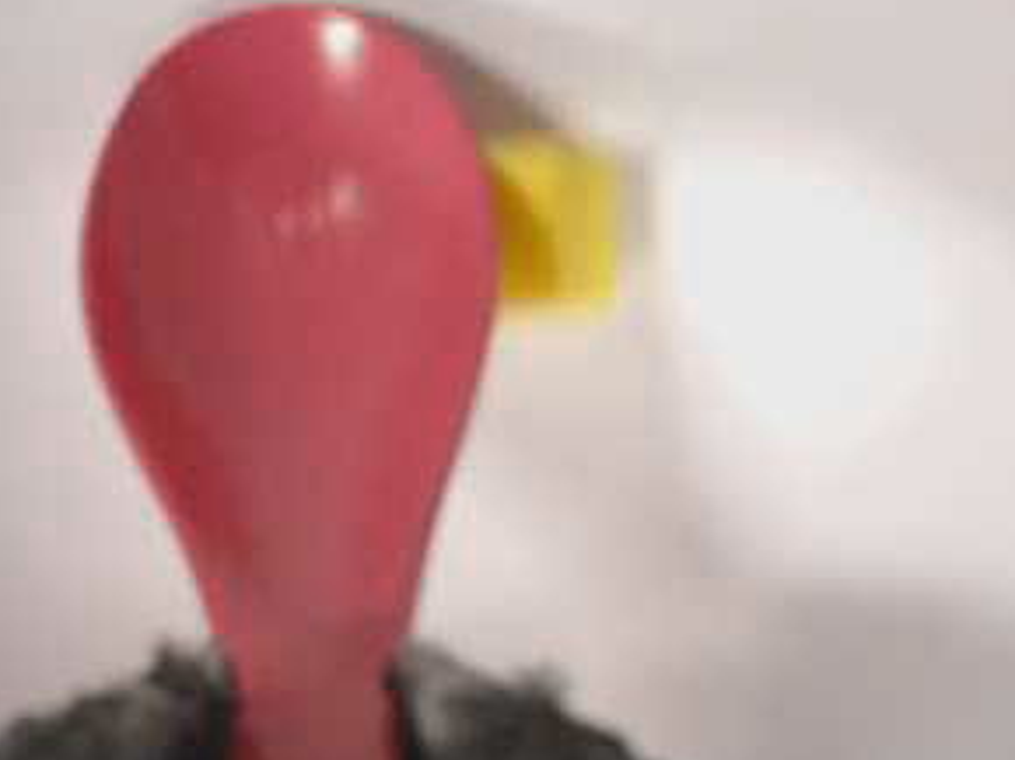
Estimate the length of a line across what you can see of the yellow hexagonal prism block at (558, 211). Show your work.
True size ≈ 1.9 cm
Endpoints: (549, 130), (571, 318)
Size in the image = sqrt((571 - 549)^2 + (318 - 130)^2) = 189 px
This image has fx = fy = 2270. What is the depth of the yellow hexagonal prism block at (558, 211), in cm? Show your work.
Depth = focal length * true size / size in the image = 2270 * 1.9 / 189 = 22.8 cm
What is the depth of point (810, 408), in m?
0.22
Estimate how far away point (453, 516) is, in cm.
23.9
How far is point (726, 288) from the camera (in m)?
0.23
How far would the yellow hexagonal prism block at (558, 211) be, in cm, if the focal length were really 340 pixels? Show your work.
Depth = focal length * true size / size in the image = 340 * 1.9 / 189 = 3.4 cm
